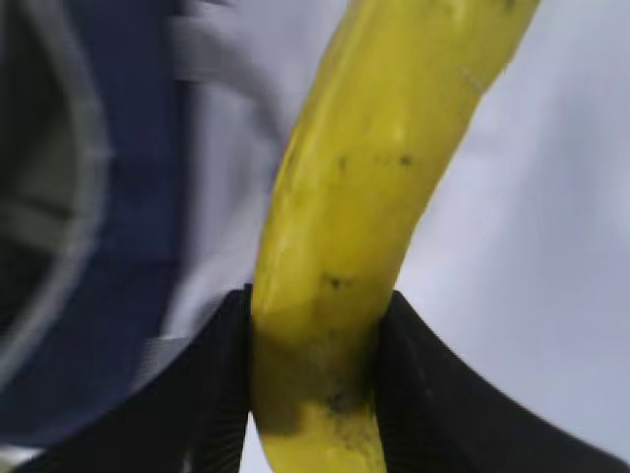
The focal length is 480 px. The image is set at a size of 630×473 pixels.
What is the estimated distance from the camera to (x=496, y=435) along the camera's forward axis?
2.48 inches

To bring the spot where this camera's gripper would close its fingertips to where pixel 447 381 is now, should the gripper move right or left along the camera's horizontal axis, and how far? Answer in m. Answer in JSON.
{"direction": "right", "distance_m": 0.022}

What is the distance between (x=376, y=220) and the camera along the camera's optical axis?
0.091 metres

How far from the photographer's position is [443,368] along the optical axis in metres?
0.082

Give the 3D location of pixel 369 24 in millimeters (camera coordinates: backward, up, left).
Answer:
(-81, 32, -9)

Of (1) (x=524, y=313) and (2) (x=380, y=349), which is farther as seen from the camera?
(1) (x=524, y=313)

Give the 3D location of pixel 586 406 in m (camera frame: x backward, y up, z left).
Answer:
(-0.291, -0.112, -0.161)

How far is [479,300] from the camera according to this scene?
299 mm

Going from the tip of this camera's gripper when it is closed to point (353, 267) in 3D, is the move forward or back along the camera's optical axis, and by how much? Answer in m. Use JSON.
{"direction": "back", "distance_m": 0.027}

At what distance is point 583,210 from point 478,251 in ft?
0.214

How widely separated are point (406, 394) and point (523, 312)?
243 millimetres

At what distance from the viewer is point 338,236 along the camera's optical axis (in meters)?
0.091

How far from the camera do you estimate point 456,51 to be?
0.083 metres

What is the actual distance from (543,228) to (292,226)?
0.248m

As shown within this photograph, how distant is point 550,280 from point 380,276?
237 millimetres

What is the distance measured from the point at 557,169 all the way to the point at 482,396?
0.844 ft

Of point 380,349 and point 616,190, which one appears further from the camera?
point 616,190

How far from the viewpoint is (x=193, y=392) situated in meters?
0.075

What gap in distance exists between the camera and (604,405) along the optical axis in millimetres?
290

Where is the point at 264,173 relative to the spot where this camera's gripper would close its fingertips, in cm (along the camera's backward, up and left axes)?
(-18.9, 5.4, 3.3)

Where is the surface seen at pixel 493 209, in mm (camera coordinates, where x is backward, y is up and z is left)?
(-298, 6, -109)

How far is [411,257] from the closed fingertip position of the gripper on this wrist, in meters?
0.194

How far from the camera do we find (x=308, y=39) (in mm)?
312

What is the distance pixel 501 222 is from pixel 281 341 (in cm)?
23.4
